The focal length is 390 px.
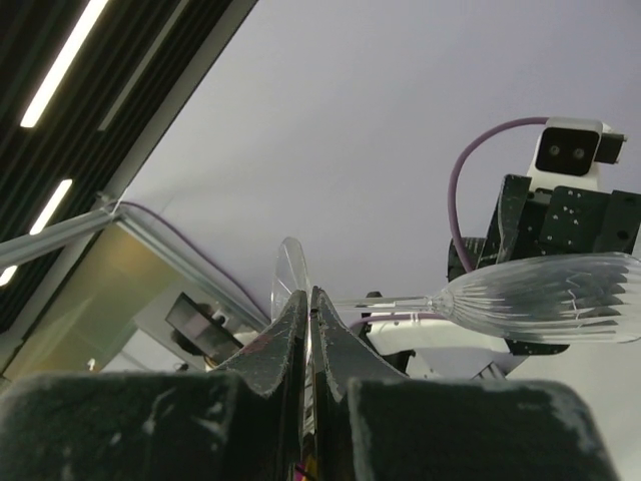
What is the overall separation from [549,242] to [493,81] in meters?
0.583

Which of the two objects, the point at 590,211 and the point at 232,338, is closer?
the point at 590,211

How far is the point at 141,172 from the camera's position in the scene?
0.872 metres

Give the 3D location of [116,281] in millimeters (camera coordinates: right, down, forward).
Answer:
(-1947, 356, 3727)

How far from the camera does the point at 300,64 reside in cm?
78.1

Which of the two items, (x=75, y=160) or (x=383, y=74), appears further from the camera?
(x=75, y=160)

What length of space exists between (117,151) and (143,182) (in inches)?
107.12

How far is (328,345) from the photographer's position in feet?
0.299

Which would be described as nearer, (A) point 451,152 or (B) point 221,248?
(A) point 451,152

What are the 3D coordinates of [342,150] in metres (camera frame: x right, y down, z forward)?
(0.045, -0.195, 0.825)

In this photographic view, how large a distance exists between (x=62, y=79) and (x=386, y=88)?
211.2 cm

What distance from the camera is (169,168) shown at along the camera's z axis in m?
0.864

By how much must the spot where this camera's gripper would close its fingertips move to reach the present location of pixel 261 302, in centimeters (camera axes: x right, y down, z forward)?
(-13.7, 12.0, 79.6)

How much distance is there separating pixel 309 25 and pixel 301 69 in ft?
0.268

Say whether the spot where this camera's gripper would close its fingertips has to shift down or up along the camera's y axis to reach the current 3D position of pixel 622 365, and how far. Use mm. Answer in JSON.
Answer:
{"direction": "down", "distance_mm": 195}

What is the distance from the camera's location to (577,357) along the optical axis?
30.38 inches

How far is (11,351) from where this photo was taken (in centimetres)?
383.6

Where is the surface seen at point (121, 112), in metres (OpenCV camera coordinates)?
(-1.438, -0.948, 2.816)

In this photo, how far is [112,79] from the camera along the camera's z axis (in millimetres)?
2465

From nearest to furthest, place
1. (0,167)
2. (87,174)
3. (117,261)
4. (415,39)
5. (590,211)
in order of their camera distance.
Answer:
1. (590,211)
2. (415,39)
3. (0,167)
4. (87,174)
5. (117,261)

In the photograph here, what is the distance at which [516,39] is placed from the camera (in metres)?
0.741

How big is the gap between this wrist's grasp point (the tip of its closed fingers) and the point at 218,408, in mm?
117

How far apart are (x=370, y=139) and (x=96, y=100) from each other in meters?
2.381

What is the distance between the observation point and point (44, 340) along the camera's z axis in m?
3.867

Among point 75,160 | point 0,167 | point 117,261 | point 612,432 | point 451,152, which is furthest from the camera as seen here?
point 117,261

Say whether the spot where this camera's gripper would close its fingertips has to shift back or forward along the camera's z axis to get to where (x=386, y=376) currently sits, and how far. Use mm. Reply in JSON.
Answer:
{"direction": "back", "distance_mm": 78}

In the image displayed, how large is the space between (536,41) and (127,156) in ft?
11.000
